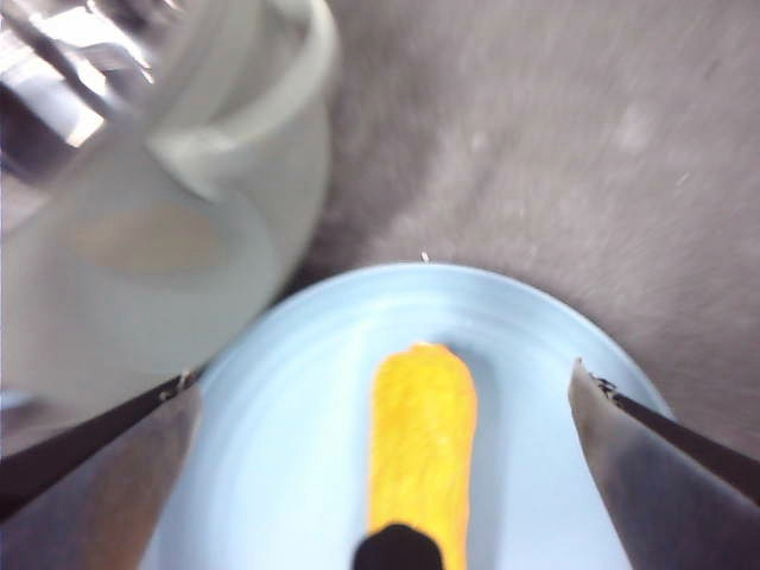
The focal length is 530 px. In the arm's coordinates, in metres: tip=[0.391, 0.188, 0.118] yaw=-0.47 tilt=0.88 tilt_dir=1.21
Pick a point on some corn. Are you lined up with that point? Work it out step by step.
Corn: at (422, 441)
Spot straight below the gripper: (412, 445)
Error right in the image ≈ 0.004 m
Error up in the image ≈ 0.002 m
Image right, in the arm's axes = (cos(yaw), sin(yaw)) = (cos(-0.47), sin(-0.47)) = (0.892, -0.453)
Image up, in the arm's axes = (-sin(yaw), cos(yaw)) = (0.453, 0.892)
Move = error right × image right + error up × image up = 0.004 × (0.892, -0.453) + 0.002 × (0.453, 0.892) = (0.004, 0.000) m
New position = tip + move = (0.391, 0.188) + (0.004, 0.000) = (0.395, 0.188) m
Distance to move = √(0.004² + 0.000²) = 0.004 m
Lined up (within 0.02 m)? 0.004 < 0.02, so yes
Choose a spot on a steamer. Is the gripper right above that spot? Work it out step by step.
Steamer: at (179, 238)
Spot straight below the gripper: (412, 445)
Error right in the image ≈ -0.071 m
Error up in the image ≈ 0.056 m
Image right, in the arm's axes = (cos(yaw), sin(yaw)) = (cos(-0.47), sin(-0.47)) = (0.892, -0.453)
Image up, in the arm's axes = (-sin(yaw), cos(yaw)) = (0.453, 0.892)
Move = error right × image right + error up × image up = -0.071 × (0.892, -0.453) + 0.056 × (0.453, 0.892) = (-0.038, 0.082) m
New position = tip + move = (0.391, 0.188) + (-0.038, 0.082) = (0.353, 0.270) m
Distance to move = √((-0.038)² + 0.082²) = 0.090 m
Lined up (within 0.02 m)? 0.090 ≥ 0.02, so no
